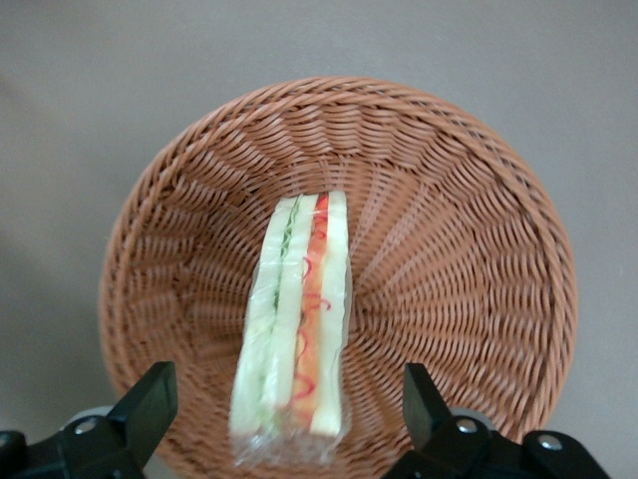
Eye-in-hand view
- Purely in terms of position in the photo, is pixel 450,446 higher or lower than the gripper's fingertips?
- In the photo, pixel 450,446 appears lower than the gripper's fingertips.
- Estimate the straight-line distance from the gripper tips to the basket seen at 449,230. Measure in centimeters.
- Straight-line range from the fingertips to the basket seen at 449,230: 15.9cm.
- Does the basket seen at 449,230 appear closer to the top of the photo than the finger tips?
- Yes.
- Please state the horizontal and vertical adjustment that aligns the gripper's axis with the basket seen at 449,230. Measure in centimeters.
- To center the basket seen at 449,230 on the tool axis, the gripper moves 10.1cm right and 4.4cm up.
